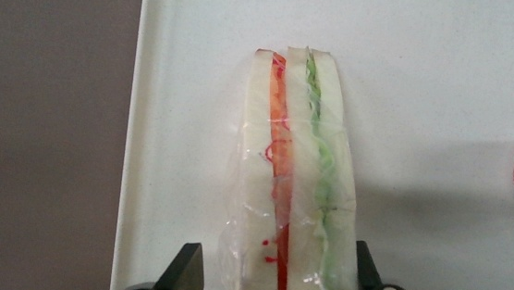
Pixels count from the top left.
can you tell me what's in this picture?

a sandwich in clear wrapping lies on a white tray, with the dark tips of a gripper at the bottom edge.

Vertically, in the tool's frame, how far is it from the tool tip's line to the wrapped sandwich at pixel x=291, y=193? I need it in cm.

Up by 3.1 centimetres.

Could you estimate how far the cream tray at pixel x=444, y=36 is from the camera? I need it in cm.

21.1 centimetres.

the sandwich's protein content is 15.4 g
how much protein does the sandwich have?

the sandwich has 15.4 g of protein.

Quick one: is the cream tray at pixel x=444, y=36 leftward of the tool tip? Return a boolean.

False

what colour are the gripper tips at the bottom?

black

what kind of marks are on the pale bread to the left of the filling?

small red spots and squiggles

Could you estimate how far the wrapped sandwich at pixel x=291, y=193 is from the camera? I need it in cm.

13.6 centimetres.

